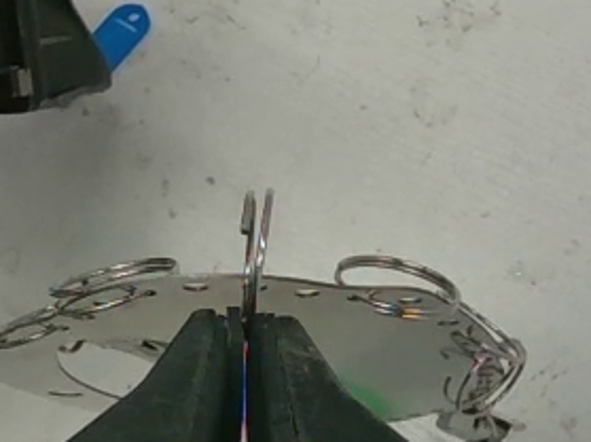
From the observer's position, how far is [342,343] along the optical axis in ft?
0.550

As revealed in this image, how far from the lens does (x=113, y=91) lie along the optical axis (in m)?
0.431

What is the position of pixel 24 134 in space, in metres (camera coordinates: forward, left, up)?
(0.427, 0.128, 0.041)

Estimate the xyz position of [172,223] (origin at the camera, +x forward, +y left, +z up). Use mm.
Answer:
(404, 55, -1)

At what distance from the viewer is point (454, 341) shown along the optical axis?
0.574 feet

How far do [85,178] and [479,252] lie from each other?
0.177m

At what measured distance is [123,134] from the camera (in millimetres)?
422

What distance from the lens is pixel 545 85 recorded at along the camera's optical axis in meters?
0.412

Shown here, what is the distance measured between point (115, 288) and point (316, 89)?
10.92 inches

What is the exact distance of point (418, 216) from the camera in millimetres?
395

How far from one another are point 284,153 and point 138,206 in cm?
6.9

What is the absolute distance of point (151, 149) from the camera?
418mm

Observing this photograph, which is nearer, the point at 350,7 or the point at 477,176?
the point at 477,176

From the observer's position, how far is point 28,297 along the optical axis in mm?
398

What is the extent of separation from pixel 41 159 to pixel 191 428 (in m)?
0.351

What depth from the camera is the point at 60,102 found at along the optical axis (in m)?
0.359

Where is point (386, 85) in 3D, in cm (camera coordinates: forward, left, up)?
(41.9, -4.1, 6.1)

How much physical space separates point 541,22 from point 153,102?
18.2 cm

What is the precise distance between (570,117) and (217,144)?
6.15 inches
